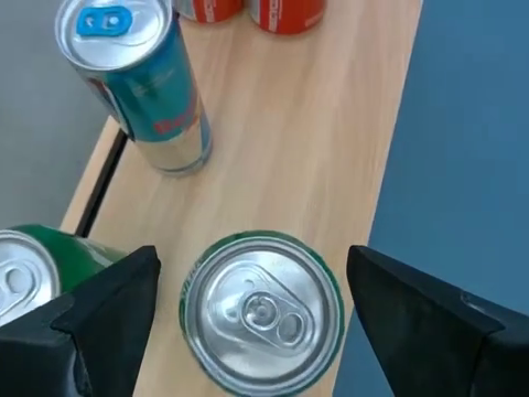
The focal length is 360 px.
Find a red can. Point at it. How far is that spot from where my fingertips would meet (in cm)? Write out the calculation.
Where the fingertips would meet: pixel (253, 264), depth ≈ 11.0 cm
Red can: pixel (284, 17), depth ≈ 27.6 cm
Forward = object depth − fingertip depth = 27.6 − 11.0 = 16.6 cm
Right of the fingertips ≈ 4.0 cm
Down from the fingertips ≈ -16.3 cm
Total distance = √(forward² + right² + down²) = √(16.6² + 4.0² + (-16.3)²) = 23.6 cm
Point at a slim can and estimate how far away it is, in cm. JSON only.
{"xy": [22, 264], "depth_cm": 13.5}
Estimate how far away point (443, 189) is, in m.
0.299
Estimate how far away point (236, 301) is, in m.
0.122
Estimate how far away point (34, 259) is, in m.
0.136
